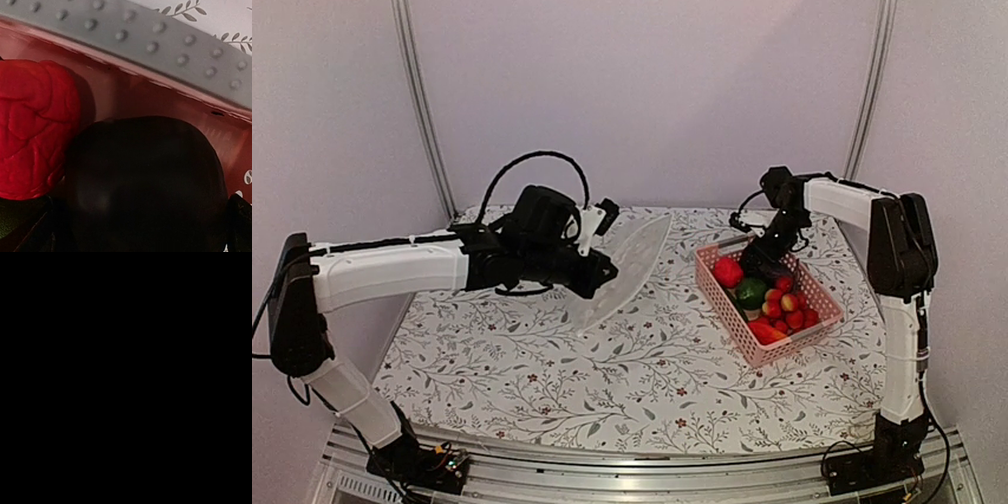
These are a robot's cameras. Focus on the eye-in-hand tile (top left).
> On which side, left or right, of the fingers is the red fruit near (14, 126)?
left
> How far does the camera sit from the red fruit near (14, 126)? Answer in cm. Digits only.
6.4
> How far would my fingertips travel in a straight line to get to the dark purple eggplant near (146, 176)? Answer in cm. Digits only.
3.6
